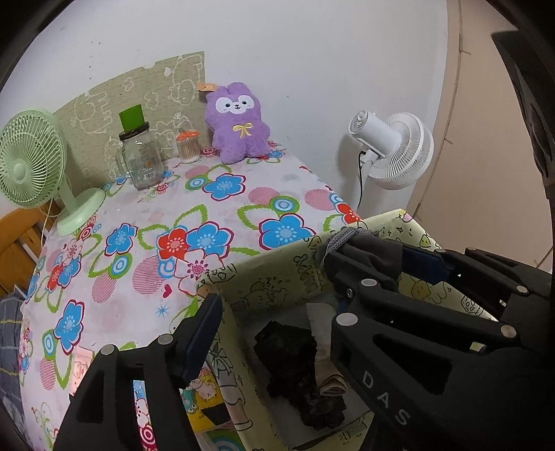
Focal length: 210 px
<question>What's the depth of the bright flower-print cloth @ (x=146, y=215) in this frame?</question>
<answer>I'd estimate 33.7cm.</answer>
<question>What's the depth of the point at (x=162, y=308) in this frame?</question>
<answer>I'd estimate 21.9cm.</answer>
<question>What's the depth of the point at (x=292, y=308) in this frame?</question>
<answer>I'd estimate 19.6cm.</answer>
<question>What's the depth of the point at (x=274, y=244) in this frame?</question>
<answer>I'd estimate 28.7cm.</answer>
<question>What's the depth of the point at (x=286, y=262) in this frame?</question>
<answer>I'd estimate 15.3cm.</answer>
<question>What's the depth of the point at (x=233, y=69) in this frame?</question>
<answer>I'd estimate 40.9cm.</answer>
